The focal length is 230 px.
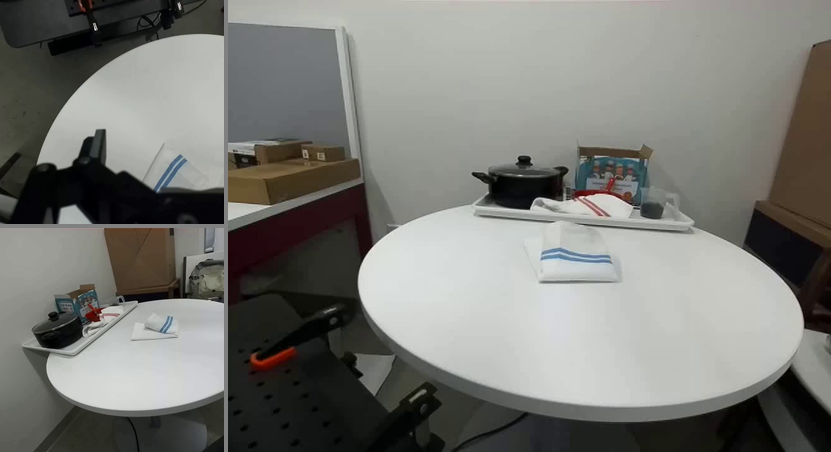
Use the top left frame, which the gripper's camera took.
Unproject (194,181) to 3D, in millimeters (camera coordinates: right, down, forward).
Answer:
(234, 196, 630)

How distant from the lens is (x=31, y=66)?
1.438m

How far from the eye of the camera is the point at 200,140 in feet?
2.034

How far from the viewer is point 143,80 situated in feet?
1.968

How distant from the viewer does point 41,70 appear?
144.4 centimetres

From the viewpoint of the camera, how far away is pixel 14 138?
1.477 meters

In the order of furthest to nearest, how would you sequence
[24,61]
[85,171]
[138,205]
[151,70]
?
[24,61]
[151,70]
[85,171]
[138,205]

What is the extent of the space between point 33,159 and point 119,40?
94.1 cm

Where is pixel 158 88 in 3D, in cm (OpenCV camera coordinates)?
(12.4, -6.2, 60.3)

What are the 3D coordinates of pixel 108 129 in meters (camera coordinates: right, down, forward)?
(-0.009, 0.045, 0.611)

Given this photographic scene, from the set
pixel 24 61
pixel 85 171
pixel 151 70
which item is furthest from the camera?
pixel 24 61

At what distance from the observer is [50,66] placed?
1445mm

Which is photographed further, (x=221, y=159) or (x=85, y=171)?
(x=221, y=159)

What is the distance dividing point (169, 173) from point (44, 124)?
1039 mm

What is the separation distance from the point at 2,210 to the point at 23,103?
2.303 feet

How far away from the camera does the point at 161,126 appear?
2.012 ft

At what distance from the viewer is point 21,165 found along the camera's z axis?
1.496 meters

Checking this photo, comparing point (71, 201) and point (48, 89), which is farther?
point (48, 89)

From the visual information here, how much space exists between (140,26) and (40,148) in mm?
989

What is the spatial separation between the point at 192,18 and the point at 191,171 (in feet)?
3.844

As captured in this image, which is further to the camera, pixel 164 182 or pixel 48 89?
pixel 48 89

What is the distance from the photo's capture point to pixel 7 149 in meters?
1.481

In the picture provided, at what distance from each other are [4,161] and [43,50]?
2.435 ft
